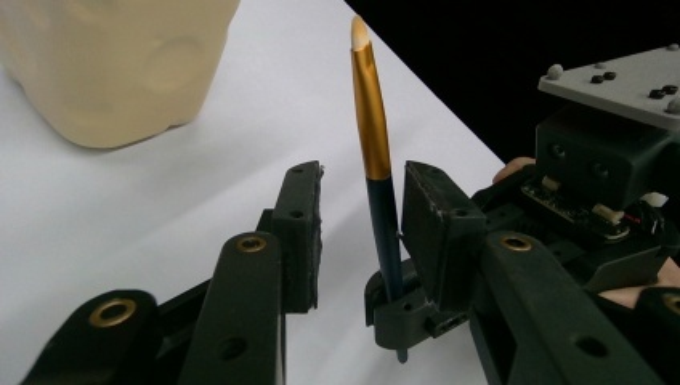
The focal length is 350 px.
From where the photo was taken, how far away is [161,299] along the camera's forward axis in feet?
0.557

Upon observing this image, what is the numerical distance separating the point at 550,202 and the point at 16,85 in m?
0.280

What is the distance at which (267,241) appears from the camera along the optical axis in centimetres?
7.5

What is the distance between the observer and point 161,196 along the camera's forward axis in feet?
0.642

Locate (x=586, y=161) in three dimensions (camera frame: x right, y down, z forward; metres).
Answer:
(0.102, -0.013, 0.143)

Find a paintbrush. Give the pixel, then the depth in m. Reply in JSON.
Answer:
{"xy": [371, 121], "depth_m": 0.092}

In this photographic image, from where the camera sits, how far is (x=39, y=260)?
0.500 feet

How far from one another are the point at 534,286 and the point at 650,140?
11.4 cm

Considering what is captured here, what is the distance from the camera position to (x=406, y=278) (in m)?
0.141

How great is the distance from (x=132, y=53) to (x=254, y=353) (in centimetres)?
14.6

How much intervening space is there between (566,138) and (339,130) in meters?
0.194

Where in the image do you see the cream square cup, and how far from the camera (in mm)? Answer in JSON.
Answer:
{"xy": [113, 64], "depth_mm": 144}

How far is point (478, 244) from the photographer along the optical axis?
7.8 centimetres

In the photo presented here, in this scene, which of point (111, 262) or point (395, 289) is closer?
point (395, 289)

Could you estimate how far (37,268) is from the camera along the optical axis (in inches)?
5.94

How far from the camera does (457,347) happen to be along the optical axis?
0.825 feet

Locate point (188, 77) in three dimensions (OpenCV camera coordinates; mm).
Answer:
(-80, -61, 184)

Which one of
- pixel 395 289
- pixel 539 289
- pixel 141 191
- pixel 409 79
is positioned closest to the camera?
pixel 539 289

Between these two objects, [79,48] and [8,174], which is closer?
[79,48]
